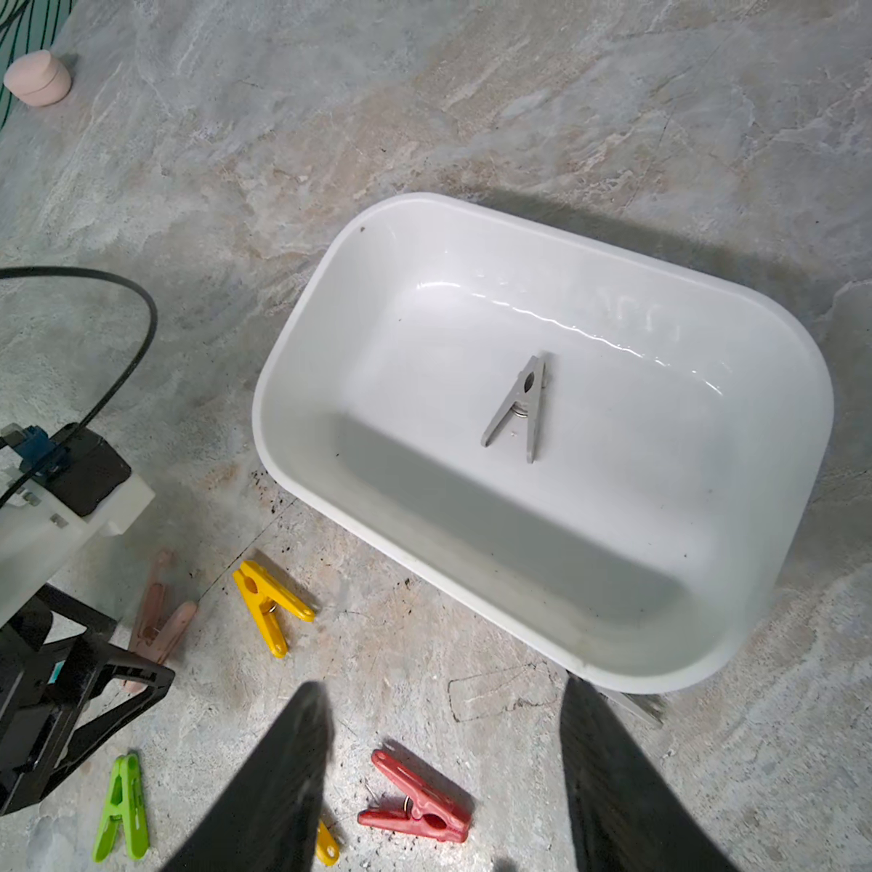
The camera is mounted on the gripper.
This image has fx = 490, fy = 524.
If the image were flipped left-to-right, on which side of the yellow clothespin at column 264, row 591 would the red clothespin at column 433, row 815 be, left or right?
left
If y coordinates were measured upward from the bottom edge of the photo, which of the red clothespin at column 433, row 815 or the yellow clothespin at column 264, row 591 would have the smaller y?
the red clothespin
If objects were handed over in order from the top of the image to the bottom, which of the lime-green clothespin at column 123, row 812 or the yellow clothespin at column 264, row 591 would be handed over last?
the lime-green clothespin
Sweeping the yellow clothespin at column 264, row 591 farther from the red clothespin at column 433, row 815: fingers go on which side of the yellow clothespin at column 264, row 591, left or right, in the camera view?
right
